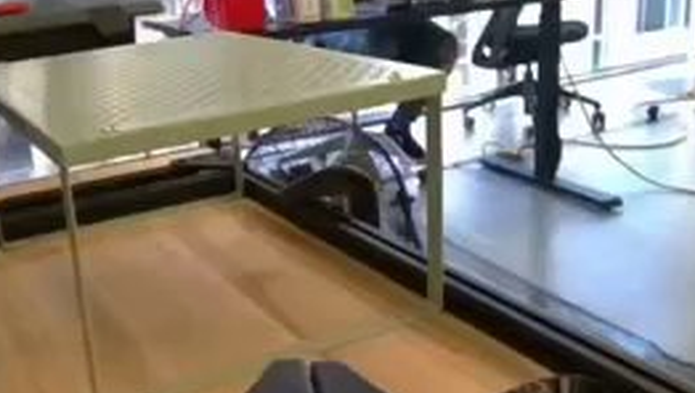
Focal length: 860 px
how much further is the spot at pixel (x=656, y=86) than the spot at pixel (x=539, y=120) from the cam 1.103m.
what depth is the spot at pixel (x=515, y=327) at 0.505m.
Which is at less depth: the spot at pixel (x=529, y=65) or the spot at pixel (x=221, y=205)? The spot at pixel (x=221, y=205).
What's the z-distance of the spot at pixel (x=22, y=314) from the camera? 0.570m.
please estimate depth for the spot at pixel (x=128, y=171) 0.822m.
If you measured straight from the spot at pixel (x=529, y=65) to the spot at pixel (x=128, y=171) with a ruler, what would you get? 3.142m.
